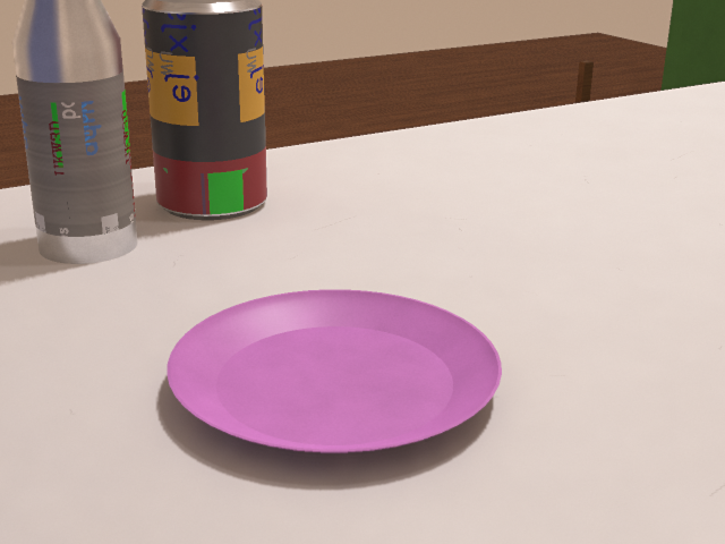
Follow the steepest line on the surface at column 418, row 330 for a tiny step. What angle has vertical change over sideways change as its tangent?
26 degrees
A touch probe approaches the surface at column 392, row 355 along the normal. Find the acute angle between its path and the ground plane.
90 degrees
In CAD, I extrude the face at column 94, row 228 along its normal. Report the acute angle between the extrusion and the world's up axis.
90 degrees
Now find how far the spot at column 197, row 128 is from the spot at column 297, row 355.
18 cm
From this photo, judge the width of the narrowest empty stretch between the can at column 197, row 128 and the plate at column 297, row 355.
13 cm
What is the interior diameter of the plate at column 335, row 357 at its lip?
13 cm
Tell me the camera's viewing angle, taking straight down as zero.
67 degrees
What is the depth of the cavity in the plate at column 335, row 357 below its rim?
1 cm
